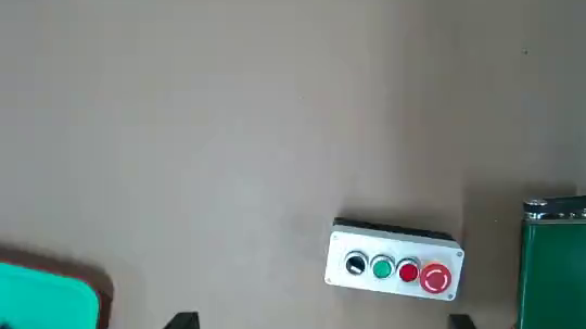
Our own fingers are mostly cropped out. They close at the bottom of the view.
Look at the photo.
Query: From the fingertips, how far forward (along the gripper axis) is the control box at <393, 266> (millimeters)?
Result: About 360 mm.
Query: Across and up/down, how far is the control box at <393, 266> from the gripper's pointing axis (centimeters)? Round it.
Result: Right 6 cm, down 10 cm.
